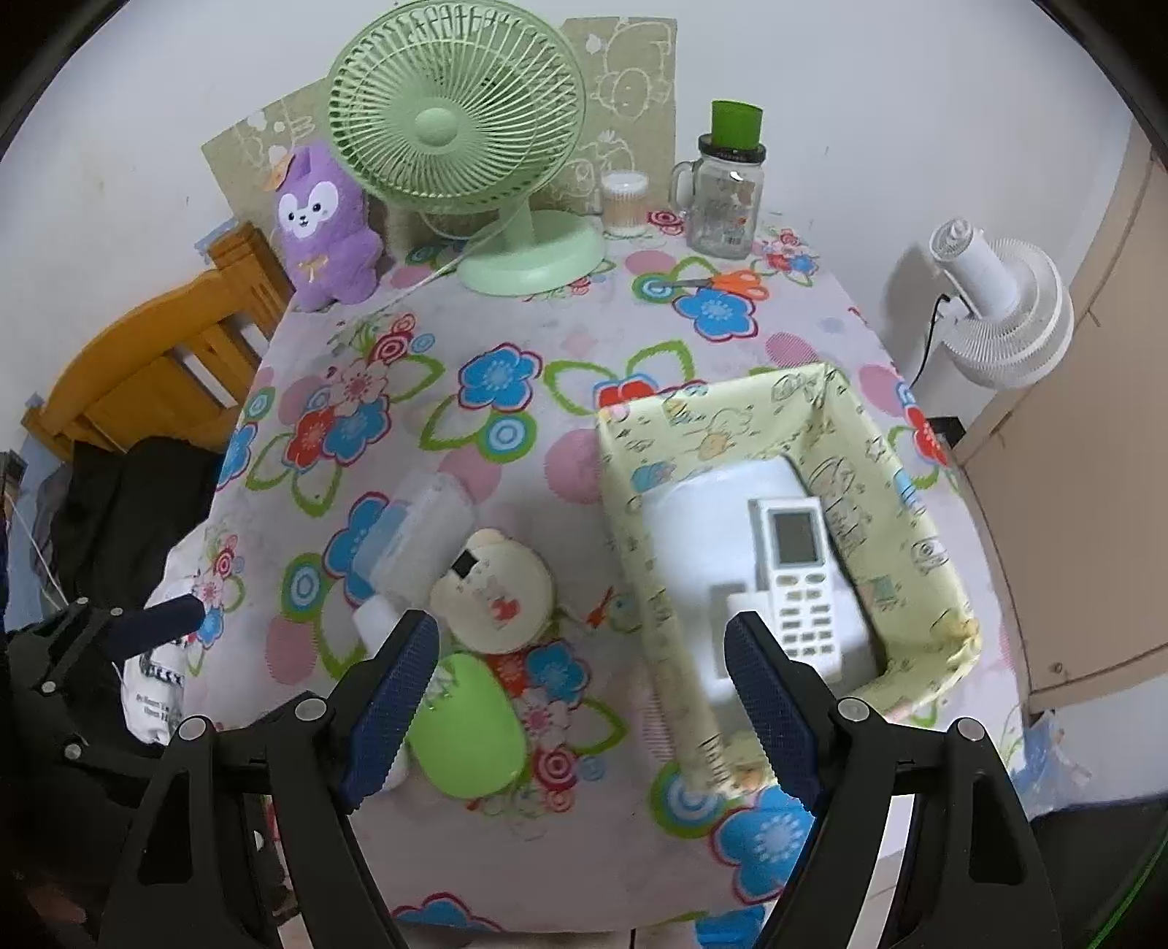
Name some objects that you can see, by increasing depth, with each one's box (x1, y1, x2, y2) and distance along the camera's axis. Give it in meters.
green oval case: [407, 653, 526, 799]; 0.241 m
white remote control: [727, 496, 842, 682]; 0.242 m
clear plastic bottle: [353, 472, 476, 653]; 0.263 m
purple plush toy: [277, 142, 383, 310]; 0.404 m
orange scissors: [671, 269, 769, 301]; 0.421 m
cotton swab container: [601, 171, 649, 238]; 0.423 m

